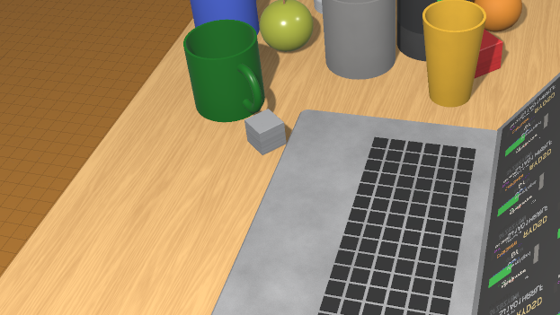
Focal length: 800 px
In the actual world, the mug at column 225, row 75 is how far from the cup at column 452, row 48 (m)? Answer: 0.256 m
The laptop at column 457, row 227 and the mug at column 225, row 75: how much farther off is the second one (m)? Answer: 0.135 m
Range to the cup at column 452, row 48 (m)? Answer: 0.867 m
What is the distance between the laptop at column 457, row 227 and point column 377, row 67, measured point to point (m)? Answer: 0.282 m
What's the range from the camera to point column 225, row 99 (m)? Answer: 0.925 m
